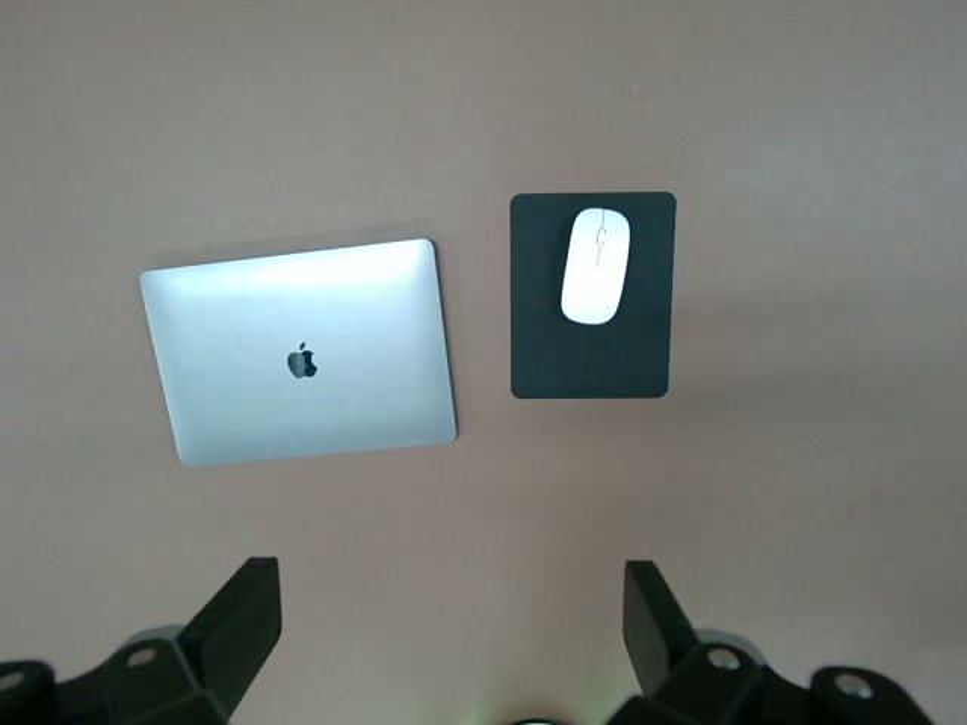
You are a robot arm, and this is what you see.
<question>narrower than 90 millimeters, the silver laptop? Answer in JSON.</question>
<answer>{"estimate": false}</answer>
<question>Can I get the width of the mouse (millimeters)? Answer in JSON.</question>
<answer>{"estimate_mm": 58}</answer>
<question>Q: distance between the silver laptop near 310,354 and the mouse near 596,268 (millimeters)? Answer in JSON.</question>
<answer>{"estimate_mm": 303}</answer>
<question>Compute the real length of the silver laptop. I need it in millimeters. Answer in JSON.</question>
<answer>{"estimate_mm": 304}</answer>
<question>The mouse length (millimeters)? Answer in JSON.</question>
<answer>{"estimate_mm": 112}</answer>
